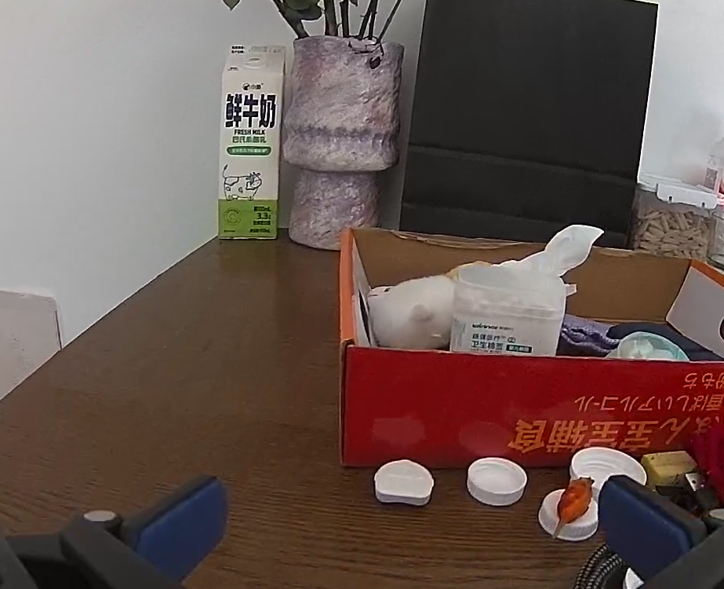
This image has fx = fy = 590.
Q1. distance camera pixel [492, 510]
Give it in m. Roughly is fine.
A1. around 0.27m

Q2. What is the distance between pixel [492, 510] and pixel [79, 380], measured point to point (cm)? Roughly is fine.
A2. around 28cm

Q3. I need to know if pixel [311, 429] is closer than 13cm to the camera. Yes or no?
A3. no

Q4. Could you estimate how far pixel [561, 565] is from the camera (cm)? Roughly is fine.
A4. around 23cm

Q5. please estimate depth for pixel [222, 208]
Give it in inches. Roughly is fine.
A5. around 27in

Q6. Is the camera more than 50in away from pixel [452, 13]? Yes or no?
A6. no

